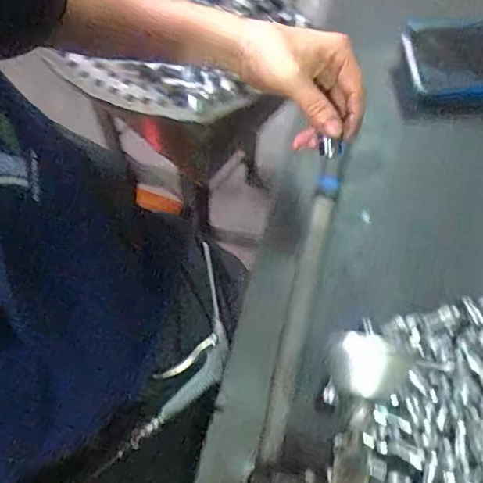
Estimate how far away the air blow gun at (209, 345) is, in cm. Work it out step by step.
Edge pixels: (207, 243), (133, 446)
Physical size ~ 24.7 cm
Apparent size = sqrt((207 - 133)**2 + (446 - 243)**2) = 216 px
Focal length ~ 510 px
Depth = focal length * physical size / apparent size = 510 * 24.7 / 216 = 58.3 cm
